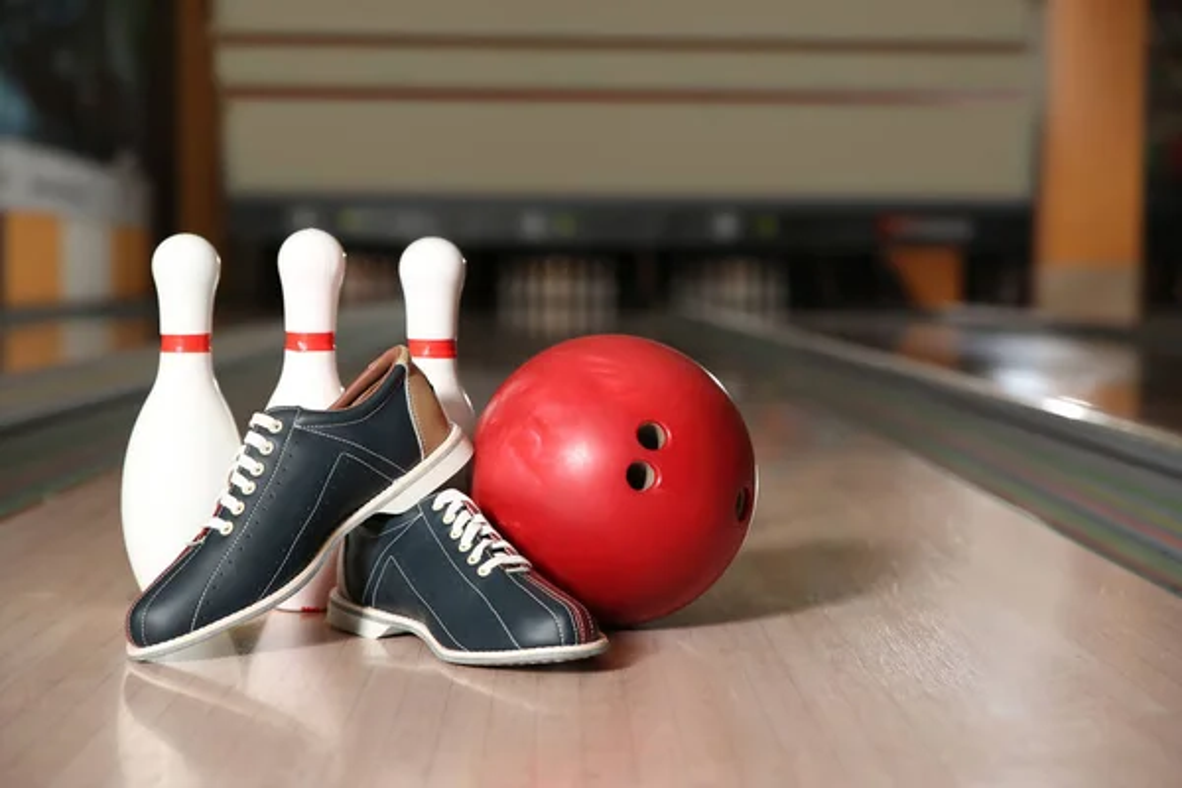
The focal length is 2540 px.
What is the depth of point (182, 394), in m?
1.827
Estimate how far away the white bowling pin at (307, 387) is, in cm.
185.2
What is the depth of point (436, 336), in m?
1.918
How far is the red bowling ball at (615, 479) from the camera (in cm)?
177.7
